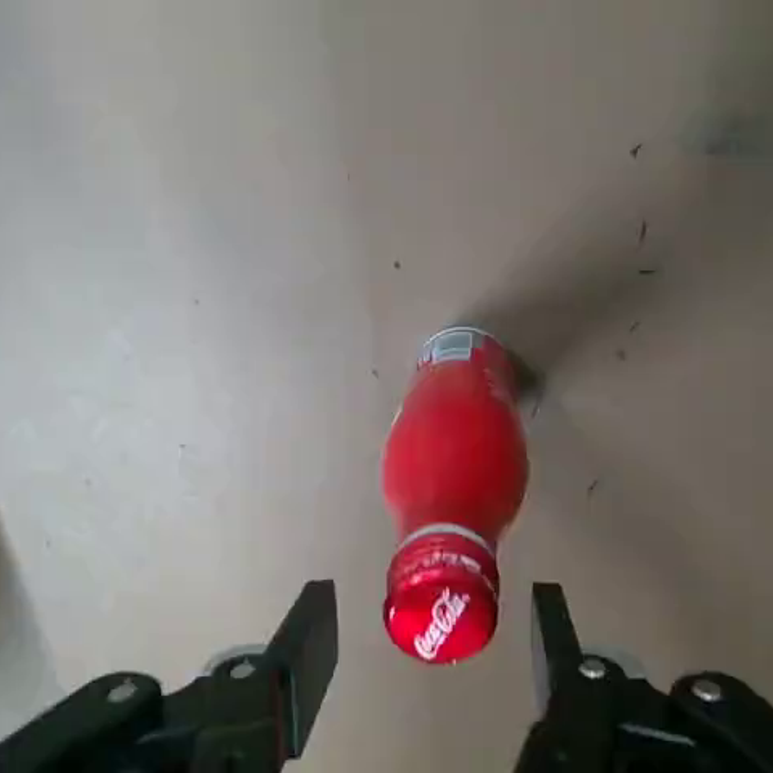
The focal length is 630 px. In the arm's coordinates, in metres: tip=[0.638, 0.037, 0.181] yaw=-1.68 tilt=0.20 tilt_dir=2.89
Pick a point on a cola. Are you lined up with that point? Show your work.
Cola: pixel (454, 467)
Spot straight below the gripper: (436, 607)
Offset right in the picture ≈ 0.003 m
Offset up in the picture ≈ 0.020 m
Picture right, in the arm's axes = (cos(yaw), sin(yaw)) = (cos(-1.68), sin(-1.68)) = (-0.109, -0.994)
Picture up, in the arm's axes = (-sin(yaw), cos(yaw)) = (0.994, -0.109)
Move = offset right * picture right + offset up * picture up = 0.003 * (-0.109, -0.994) + 0.020 * (0.994, -0.109) = (0.020, -0.005) m
Goal = tip + move = (0.638, 0.037) + (0.020, -0.005) = (0.658, 0.032) m
Length of the move = sqrt(0.020^2 + (-0.005)^2) = 0.021 m
Lined up (within 0.02 m)? 0.021 >= 0.02, so no
